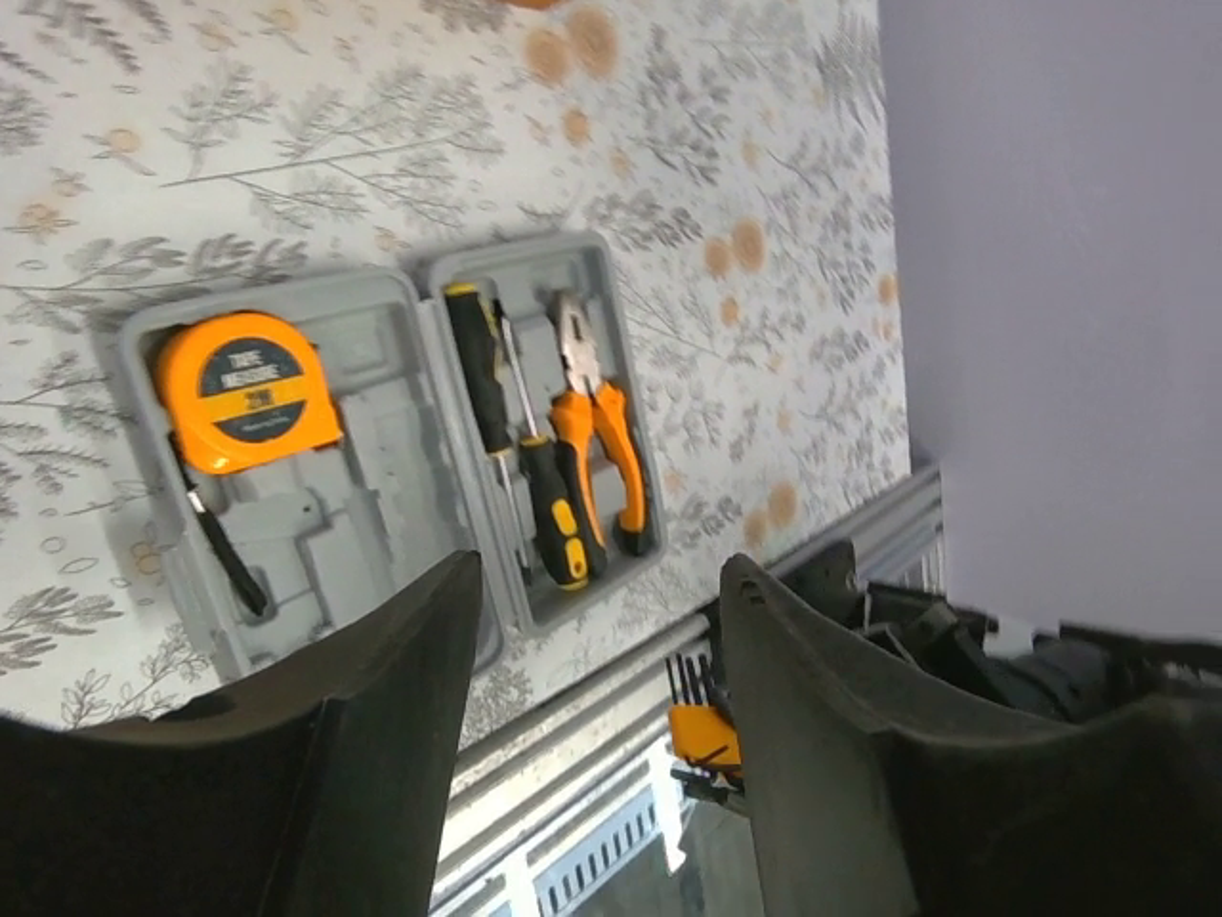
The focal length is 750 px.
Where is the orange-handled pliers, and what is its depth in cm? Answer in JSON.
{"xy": [592, 405], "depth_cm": 41.8}
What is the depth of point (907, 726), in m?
0.064
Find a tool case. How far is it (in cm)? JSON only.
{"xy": [340, 524], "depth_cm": 31.9}
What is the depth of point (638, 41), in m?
0.455
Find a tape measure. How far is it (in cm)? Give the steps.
Location: (239, 377)
Opposite edges: (169, 412), (321, 366)
Span in pixels = √((321 - 169)² + (412 - 366)²) = 159 px
True span ≈ 5.8 cm
Distance = focal length · true span / span in pixels = 750 · 5.8 / 159 = 27.4 cm
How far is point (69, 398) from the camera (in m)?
0.264
